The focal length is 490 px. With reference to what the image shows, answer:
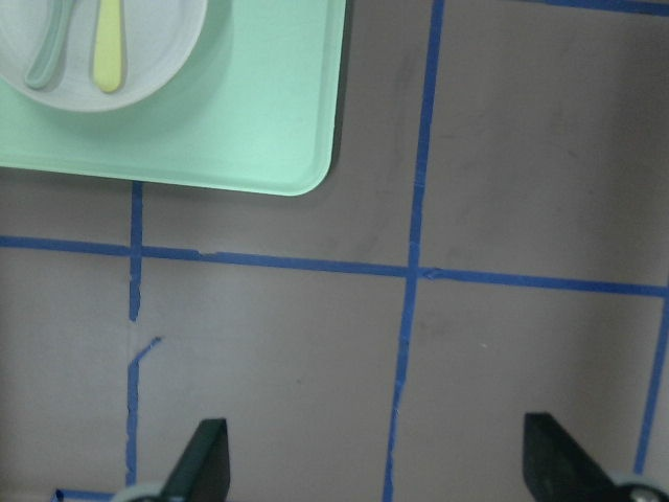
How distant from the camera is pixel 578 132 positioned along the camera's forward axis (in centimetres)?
41.4

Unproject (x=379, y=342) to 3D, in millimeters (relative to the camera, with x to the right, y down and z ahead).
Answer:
(40, 81, 439)

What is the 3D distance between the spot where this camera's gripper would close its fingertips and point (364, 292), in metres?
0.27

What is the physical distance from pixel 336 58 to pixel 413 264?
186mm

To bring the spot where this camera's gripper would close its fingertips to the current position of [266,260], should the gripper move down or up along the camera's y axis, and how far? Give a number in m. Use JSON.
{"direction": "up", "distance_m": 0.051}

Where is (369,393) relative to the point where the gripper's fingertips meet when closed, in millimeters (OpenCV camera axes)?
(19, 72, 285)

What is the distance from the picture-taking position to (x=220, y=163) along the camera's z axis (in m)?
0.41

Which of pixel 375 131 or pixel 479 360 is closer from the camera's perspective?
pixel 375 131

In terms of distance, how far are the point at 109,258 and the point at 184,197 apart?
8.6 centimetres

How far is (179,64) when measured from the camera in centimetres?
37.3

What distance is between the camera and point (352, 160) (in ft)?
1.36

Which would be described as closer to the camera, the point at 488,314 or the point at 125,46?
the point at 125,46

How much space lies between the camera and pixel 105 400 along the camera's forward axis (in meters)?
0.44

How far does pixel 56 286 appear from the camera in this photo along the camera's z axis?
1.396 feet

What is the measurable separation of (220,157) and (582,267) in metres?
0.33

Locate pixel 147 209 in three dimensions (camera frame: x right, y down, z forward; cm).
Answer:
(-16.2, -3.7, 41.8)

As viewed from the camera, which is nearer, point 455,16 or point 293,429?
point 455,16

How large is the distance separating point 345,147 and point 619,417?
358mm

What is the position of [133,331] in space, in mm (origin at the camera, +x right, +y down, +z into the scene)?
(-181, 70, 433)

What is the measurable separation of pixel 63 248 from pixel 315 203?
22.3 cm

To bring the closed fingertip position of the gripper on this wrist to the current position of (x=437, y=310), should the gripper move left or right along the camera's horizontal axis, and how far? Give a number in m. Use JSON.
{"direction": "right", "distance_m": 0.079}

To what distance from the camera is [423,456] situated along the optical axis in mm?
456

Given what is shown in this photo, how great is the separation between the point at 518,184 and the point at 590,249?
0.09 meters

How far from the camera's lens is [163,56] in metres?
0.39

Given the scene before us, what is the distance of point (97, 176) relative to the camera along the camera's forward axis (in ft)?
1.35
